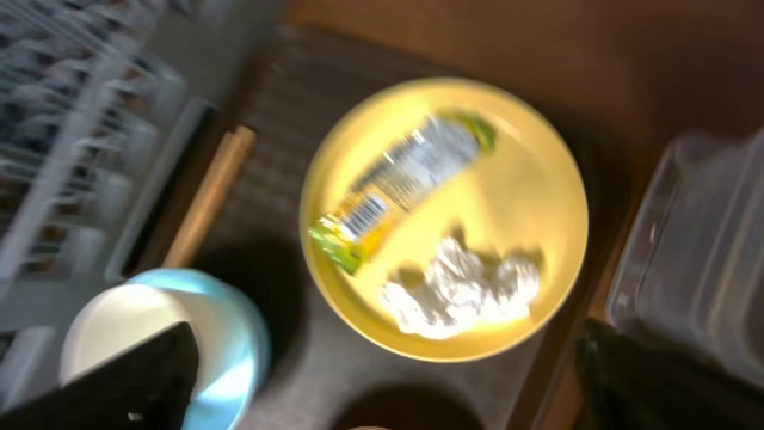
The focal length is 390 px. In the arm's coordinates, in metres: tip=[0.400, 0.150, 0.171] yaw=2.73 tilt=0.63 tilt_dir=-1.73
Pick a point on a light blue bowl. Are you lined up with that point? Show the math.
Light blue bowl: pixel (219, 405)
Spot straight below the gripper: (421, 311)
Error right in the picture ≈ -0.129 m
Error up in the picture ≈ -0.060 m
Picture right, in the arm's axes = (cos(yaw), sin(yaw)) = (cos(2.73), sin(2.73)) = (-0.916, 0.400)
Picture up, in the arm's axes = (-sin(yaw), cos(yaw)) = (-0.400, -0.916)
Move = error right × picture right + error up × picture up = -0.129 × (-0.916, 0.400) + (-0.060) × (-0.400, -0.916) = (0.142, 0.003) m
Goal = tip + move = (0.400, 0.150) + (0.142, 0.003) = (0.542, 0.153) m
Distance to move = √(0.142² + 0.003²) = 0.142 m
Lined up (within 0.02 m)? 0.142 ≥ 0.02, so no
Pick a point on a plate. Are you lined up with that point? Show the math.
Plate: pixel (513, 201)
Spot straight below the gripper: (421, 311)
Error right in the picture ≈ 0.062 m
Error up in the picture ≈ 0.074 m
Picture right, in the arm's axes = (cos(yaw), sin(yaw)) = (cos(2.73), sin(2.73)) = (-0.916, 0.400)
Picture up, in the arm's axes = (-sin(yaw), cos(yaw)) = (-0.400, -0.916)
Move = error right × picture right + error up × picture up = 0.062 × (-0.916, 0.400) + 0.074 × (-0.400, -0.916) = (-0.086, -0.043) m
Goal = tip + move = (0.400, 0.150) + (-0.086, -0.043) = (0.314, 0.107) m
Distance to move = √((-0.086)² + (-0.043)²) = 0.096 m
Lined up (within 0.02 m)? 0.096 ≥ 0.02, so no
